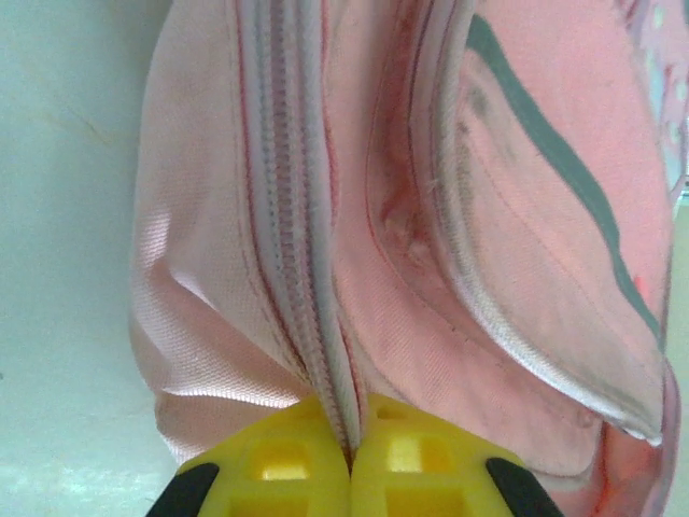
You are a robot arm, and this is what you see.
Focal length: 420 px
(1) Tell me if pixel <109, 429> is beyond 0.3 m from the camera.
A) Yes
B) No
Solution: B)
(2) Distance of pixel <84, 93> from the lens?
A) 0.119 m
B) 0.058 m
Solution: A)
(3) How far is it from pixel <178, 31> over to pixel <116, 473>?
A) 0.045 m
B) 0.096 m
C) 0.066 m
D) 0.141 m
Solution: D)
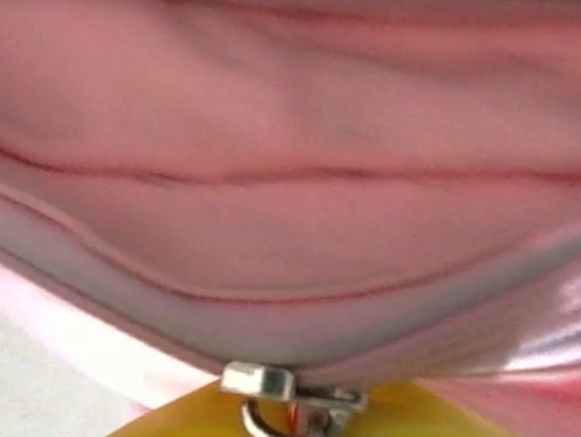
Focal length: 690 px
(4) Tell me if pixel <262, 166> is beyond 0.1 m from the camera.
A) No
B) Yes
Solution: B)
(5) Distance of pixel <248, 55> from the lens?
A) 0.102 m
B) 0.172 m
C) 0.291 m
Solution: B)
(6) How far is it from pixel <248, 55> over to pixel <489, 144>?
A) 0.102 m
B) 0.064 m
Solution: B)
